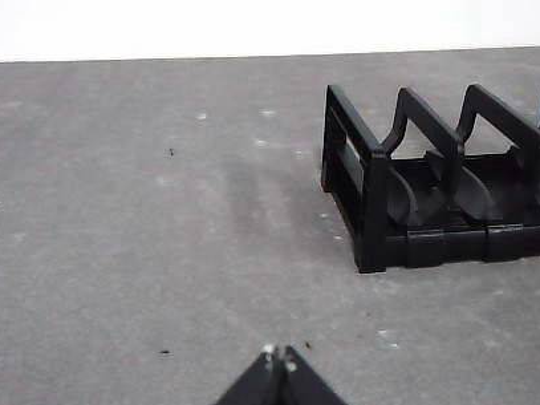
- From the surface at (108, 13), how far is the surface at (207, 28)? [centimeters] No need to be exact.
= 12
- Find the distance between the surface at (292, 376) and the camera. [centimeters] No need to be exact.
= 11
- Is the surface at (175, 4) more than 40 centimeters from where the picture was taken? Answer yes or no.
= yes
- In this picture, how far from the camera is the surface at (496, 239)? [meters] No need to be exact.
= 0.37
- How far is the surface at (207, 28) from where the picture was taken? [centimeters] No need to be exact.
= 76
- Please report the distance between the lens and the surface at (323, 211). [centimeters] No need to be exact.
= 43
